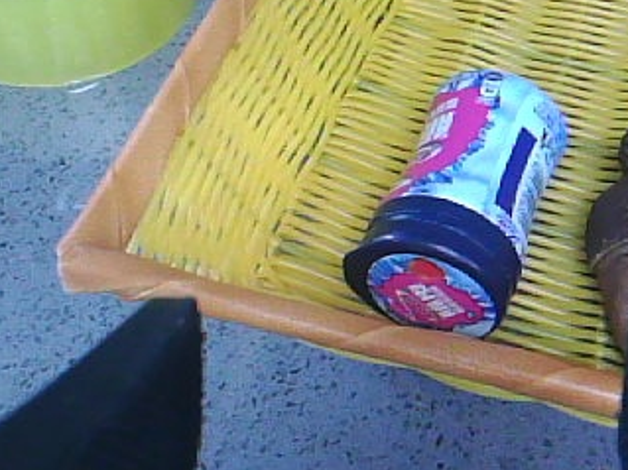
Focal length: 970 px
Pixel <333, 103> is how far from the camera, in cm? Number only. 35.8
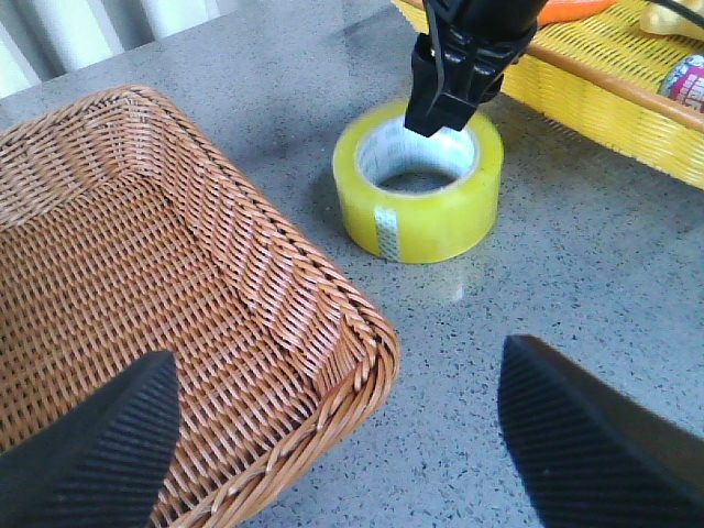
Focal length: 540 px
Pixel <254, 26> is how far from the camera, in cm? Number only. 61.9
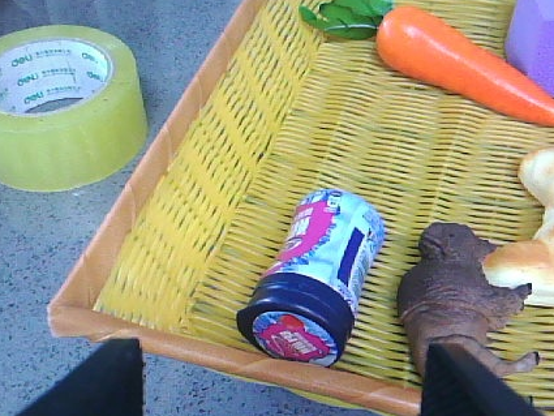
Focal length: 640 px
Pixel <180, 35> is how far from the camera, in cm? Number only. 50.3
